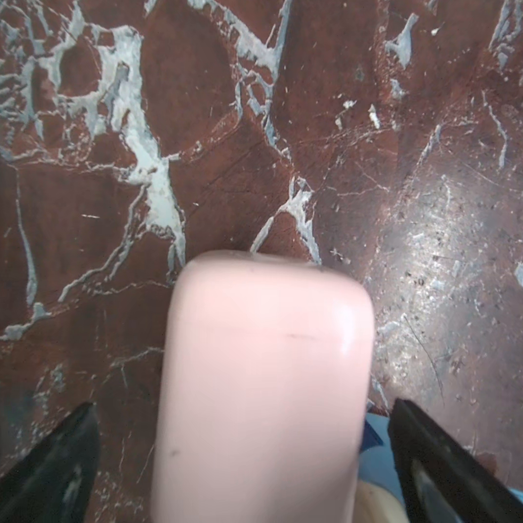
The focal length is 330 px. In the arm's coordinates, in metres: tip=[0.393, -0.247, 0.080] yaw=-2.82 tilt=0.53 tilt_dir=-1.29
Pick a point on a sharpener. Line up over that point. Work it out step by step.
Sharpener: pixel (264, 383)
Going straight down, the gripper lands at: (245, 413)
Gap right in the picture ≈ 0.004 m
Gap up in the picture ≈ 0.015 m
Picture right, in the arm's axes = (cos(yaw), sin(yaw)) = (cos(-2.82), sin(-2.82)) = (-0.949, -0.316)
Picture up, in the arm's axes = (-sin(yaw), cos(yaw)) = (0.316, -0.949)
Move = gap right × picture right + gap up × picture up = 0.004 × (-0.949, -0.316) + 0.015 × (0.316, -0.949) = (0.001, -0.015) m
Target = tip + move = (0.393, -0.247) + (0.001, -0.015) = (0.394, -0.262) m
Distance to move = √(0.001² + (-0.015)²) = 0.015 m
Lined up before the move (within 0.02 m)? 0.015 < 0.02, so yes
